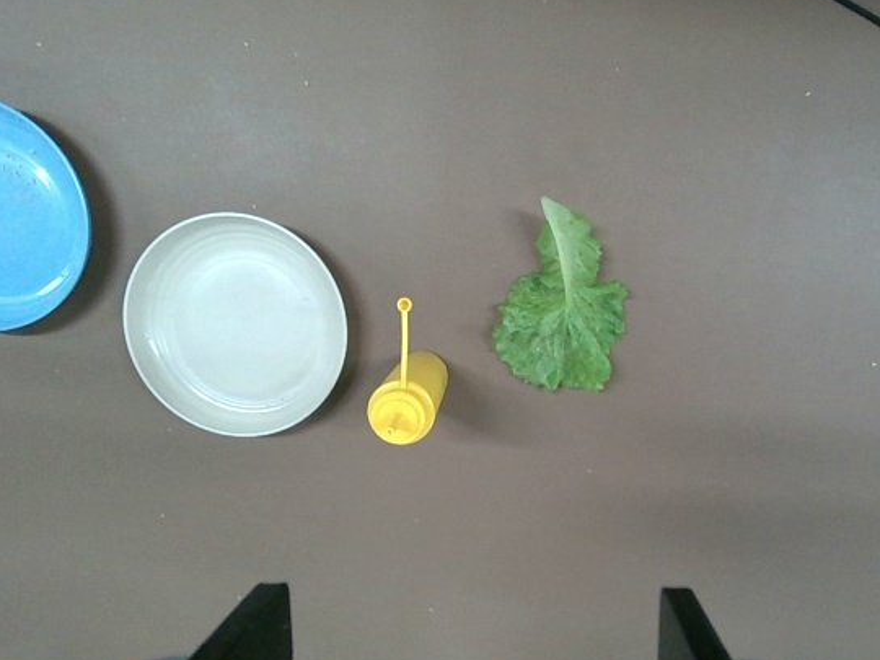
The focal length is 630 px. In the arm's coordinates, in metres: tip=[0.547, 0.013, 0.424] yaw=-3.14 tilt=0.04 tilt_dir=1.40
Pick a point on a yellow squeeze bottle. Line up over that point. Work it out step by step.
Yellow squeeze bottle: pixel (406, 409)
Going straight down, the gripper lands at: (509, 365)
Offset right in the picture ≈ -0.068 m
Offset up in the picture ≈ -0.008 m
Picture right, in the arm's axes = (cos(yaw), sin(yaw)) = (cos(-3.14), sin(-3.14)) = (-1.000, -0.002)
Picture up, in the arm's axes = (-sin(yaw), cos(yaw)) = (0.002, -1.000)
Move = offset right · picture right + offset up · picture up = -0.068 · (-1.000, -0.002) + (-0.008) · (0.002, -1.000) = (0.068, 0.008) m
Target = tip + move = (0.547, 0.013) + (0.068, 0.008) = (0.615, 0.021) m
Length of the move = √(0.068² + 0.008²) = 0.068 m
Lined up to begin with (within 0.02 m)? 0.068 ≥ 0.02, so no
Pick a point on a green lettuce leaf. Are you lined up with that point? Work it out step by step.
Green lettuce leaf: pixel (563, 313)
Going straight down, the gripper lands at: (509, 365)
Offset right in the picture ≈ 0.048 m
Offset up in the picture ≈ 0.049 m
Picture right, in the arm's axes = (cos(yaw), sin(yaw)) = (cos(-3.14), sin(-3.14)) = (-1.000, -0.002)
Picture up, in the arm's axes = (-sin(yaw), cos(yaw)) = (0.002, -1.000)
Move = offset right · picture right + offset up · picture up = 0.048 · (-1.000, -0.002) + 0.049 · (0.002, -1.000) = (-0.048, -0.049) m
Target = tip + move = (0.547, 0.013) + (-0.048, -0.049) = (0.499, -0.036) m
Length of the move = √((-0.048)² + (-0.049)²) = 0.069 m
Lined up (within 0.02 m)? 0.069 ≥ 0.02, so no
